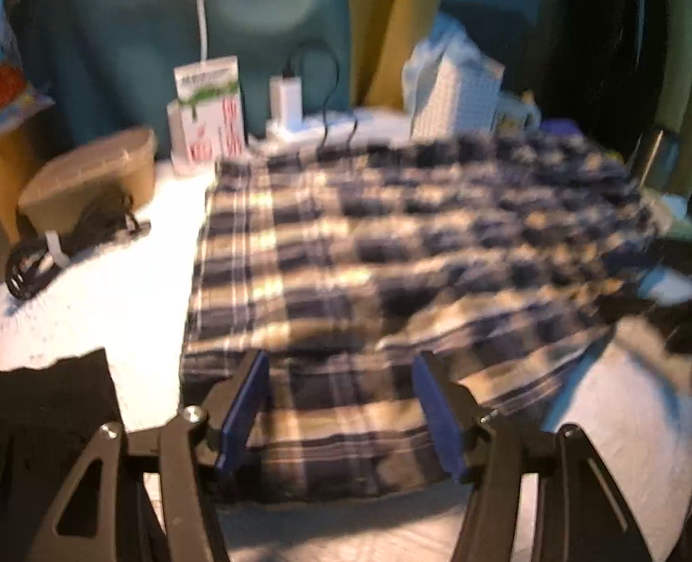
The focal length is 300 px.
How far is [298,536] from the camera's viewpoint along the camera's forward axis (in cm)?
9.5

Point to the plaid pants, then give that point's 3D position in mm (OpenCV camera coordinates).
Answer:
(390, 258), at (29, -14, 196)

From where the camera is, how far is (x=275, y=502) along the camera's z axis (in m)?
0.094

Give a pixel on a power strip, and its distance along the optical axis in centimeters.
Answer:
(373, 127), 35.1 centimeters

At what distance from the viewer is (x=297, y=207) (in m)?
0.224

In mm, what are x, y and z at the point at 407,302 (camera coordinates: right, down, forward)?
(35, 12, 171)

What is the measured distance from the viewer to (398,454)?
0.114 metres

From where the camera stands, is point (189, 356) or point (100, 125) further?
point (100, 125)

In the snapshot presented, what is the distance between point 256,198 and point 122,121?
242mm

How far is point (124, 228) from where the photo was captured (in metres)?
0.209

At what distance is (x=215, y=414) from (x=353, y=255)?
139mm

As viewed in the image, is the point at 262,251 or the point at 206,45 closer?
the point at 262,251

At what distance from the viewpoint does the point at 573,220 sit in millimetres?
246

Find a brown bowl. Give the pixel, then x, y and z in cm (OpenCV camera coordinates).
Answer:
(94, 179), at (-22.1, -9.0, 18.7)

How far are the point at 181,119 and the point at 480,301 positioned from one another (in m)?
0.306

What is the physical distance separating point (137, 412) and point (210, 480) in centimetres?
9.9

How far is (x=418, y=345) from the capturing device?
6.13 inches

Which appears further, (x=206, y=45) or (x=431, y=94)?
(x=431, y=94)

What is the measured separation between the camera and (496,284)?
7.15 inches

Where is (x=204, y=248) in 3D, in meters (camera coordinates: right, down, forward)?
(-0.097, -0.023, 0.191)

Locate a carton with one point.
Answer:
(207,110)

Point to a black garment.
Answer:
(19, 446)
